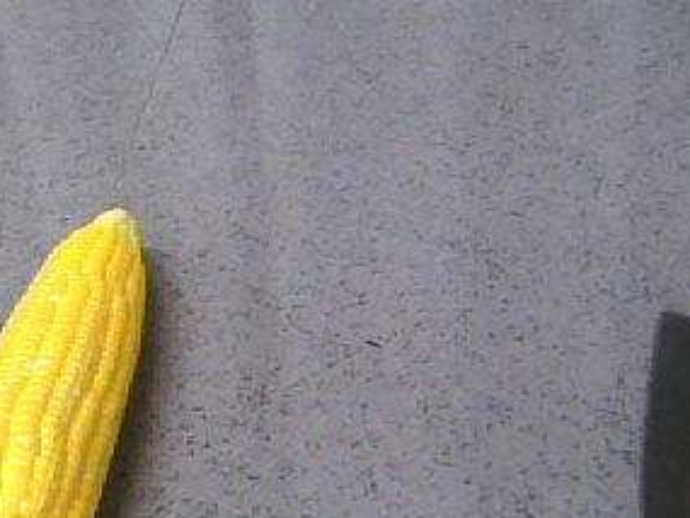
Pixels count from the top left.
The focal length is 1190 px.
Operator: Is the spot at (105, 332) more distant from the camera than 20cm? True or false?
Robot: true
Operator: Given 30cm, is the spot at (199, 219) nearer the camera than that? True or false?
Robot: false
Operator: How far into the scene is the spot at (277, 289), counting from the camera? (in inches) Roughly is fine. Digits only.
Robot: 19
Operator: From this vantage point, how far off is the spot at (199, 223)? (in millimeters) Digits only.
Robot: 530
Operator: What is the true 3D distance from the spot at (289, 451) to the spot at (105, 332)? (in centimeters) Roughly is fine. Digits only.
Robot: 7
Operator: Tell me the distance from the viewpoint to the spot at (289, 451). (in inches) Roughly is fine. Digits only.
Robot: 16
